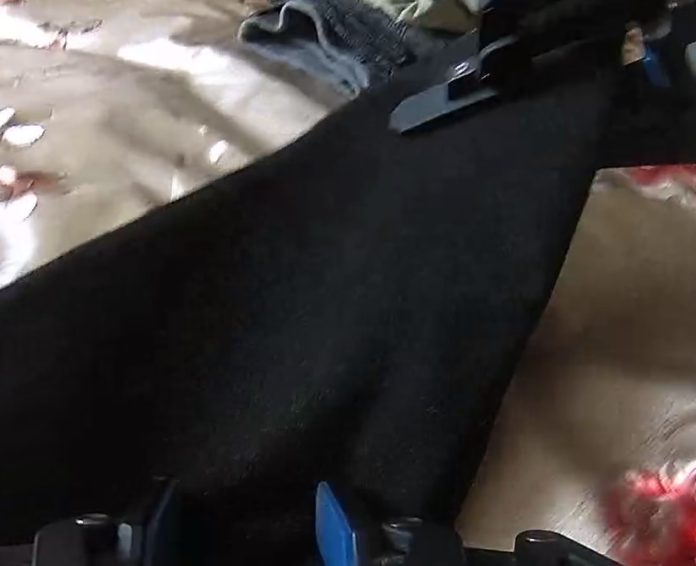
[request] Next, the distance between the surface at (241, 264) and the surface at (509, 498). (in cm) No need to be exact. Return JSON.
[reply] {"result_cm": 10}
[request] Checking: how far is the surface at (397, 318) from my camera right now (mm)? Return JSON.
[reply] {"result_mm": 167}
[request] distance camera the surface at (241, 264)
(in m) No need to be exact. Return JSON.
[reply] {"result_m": 0.18}
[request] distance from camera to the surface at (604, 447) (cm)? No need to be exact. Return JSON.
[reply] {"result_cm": 17}
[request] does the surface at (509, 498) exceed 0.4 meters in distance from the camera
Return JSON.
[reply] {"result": false}
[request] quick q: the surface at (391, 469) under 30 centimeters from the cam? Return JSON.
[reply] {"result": true}
